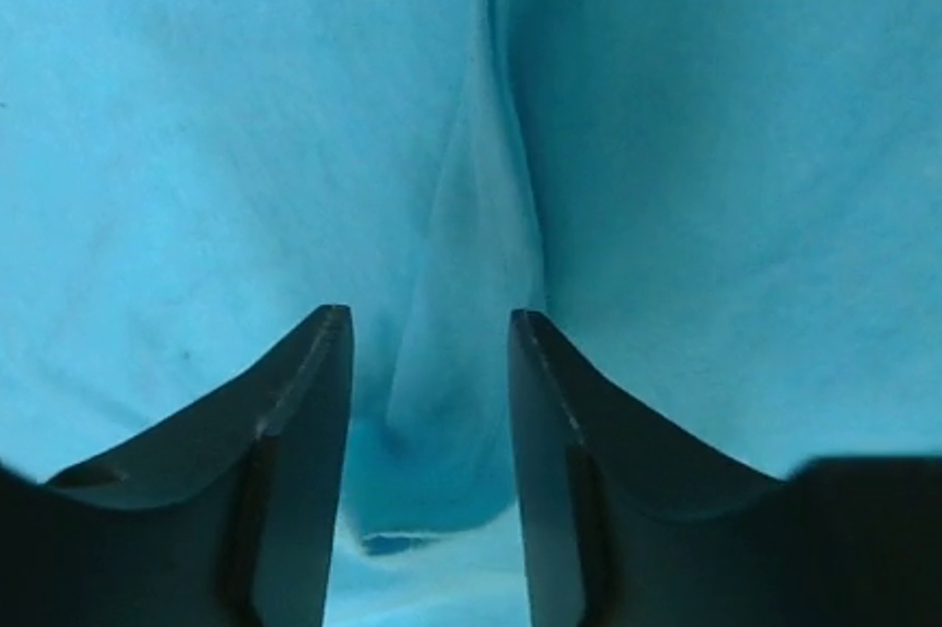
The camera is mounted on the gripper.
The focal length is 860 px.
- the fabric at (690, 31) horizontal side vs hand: right
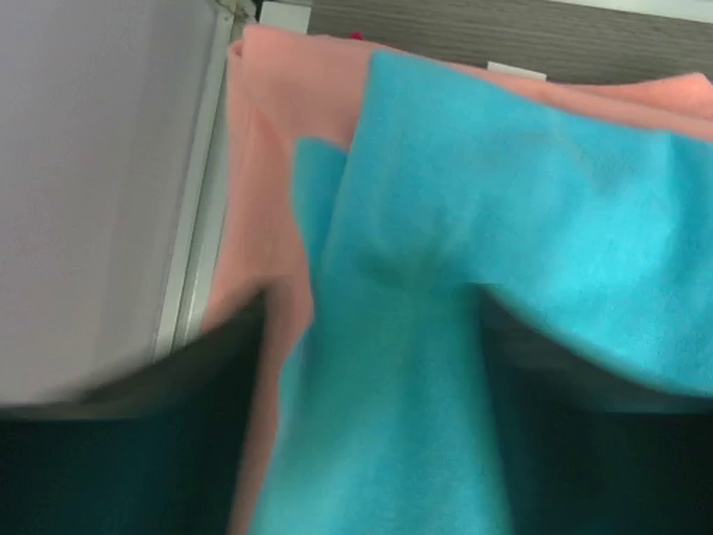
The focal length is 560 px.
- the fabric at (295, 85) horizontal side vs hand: left
